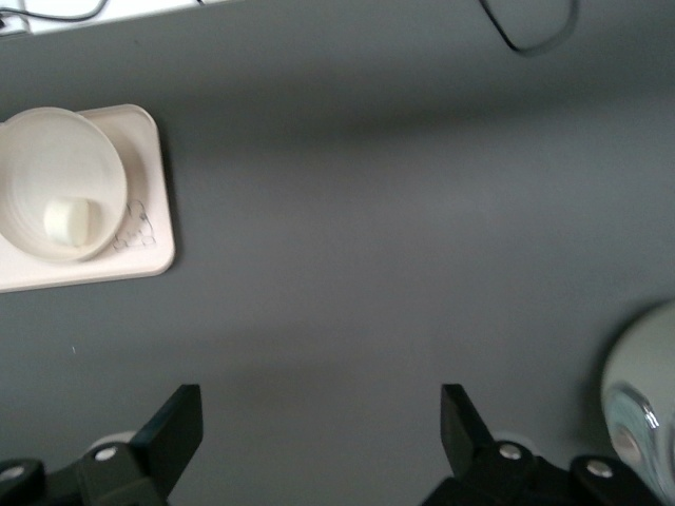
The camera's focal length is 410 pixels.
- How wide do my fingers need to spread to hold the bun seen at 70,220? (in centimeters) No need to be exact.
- 6 cm.
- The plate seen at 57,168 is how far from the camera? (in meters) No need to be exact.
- 0.54 m.
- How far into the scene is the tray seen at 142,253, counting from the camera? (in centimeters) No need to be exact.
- 55 cm.
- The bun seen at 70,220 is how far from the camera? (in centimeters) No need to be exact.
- 55 cm.
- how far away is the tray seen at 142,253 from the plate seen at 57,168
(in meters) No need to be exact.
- 0.16 m.
